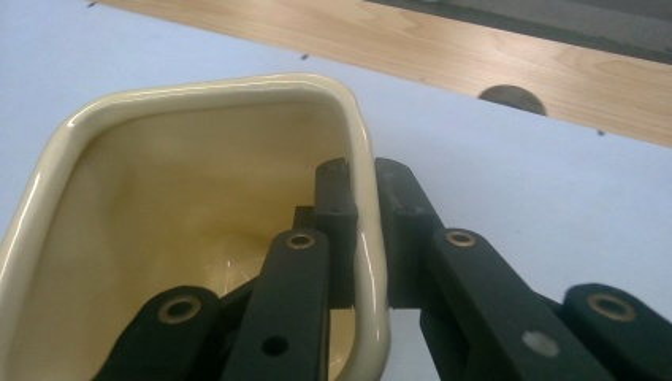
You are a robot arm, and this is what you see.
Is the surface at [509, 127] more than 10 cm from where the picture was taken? yep
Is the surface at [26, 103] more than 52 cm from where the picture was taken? nope
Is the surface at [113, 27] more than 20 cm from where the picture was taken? yep
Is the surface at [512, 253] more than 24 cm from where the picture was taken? nope
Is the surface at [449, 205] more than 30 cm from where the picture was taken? nope
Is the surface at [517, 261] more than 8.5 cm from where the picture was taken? yep
